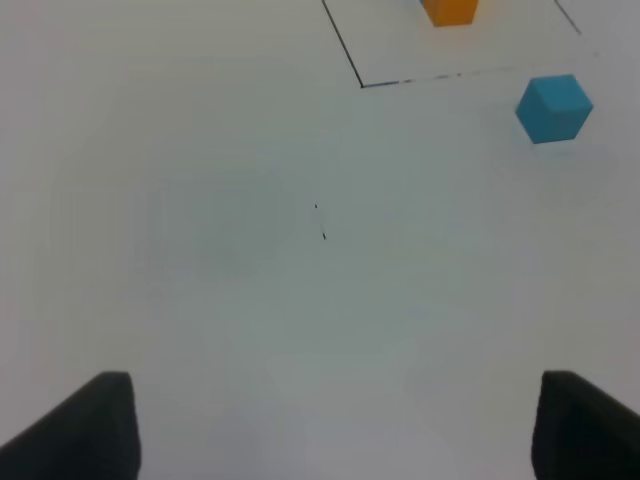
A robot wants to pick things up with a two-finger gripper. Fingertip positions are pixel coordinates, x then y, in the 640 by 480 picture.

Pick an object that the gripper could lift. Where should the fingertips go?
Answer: [[514, 130], [594, 119]]

